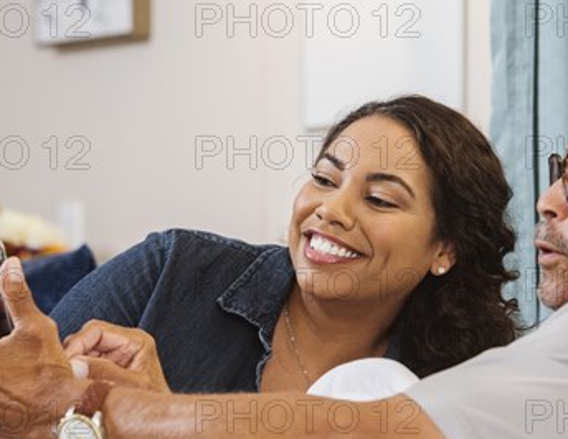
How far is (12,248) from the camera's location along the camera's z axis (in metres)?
2.97

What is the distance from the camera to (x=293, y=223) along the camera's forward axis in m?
1.78

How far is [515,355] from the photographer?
117 centimetres

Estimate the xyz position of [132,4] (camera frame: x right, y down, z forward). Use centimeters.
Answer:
(-34, -48, 303)

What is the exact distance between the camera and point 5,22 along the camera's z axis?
11.2ft

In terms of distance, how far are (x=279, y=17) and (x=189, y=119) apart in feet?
1.08

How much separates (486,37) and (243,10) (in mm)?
622

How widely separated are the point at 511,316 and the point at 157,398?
88 centimetres

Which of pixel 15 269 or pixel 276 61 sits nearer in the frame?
pixel 15 269

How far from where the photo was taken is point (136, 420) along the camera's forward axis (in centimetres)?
119

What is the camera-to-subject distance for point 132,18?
3.04 metres

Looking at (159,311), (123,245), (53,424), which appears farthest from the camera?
(123,245)

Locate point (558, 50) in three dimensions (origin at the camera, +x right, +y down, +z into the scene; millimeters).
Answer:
(445, -274, 2152)

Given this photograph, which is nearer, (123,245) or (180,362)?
(180,362)

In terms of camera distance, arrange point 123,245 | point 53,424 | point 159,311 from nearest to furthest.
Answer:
point 53,424 < point 159,311 < point 123,245

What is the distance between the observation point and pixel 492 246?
74.1 inches

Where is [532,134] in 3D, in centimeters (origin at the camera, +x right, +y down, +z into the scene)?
(41, -14, 220)

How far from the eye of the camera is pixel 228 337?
5.78 feet

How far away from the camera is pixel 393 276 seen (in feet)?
5.82

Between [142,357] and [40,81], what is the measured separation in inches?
79.1

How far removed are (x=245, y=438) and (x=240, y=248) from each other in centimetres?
71

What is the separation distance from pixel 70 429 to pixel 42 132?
7.25 feet

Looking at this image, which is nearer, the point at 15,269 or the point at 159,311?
the point at 15,269
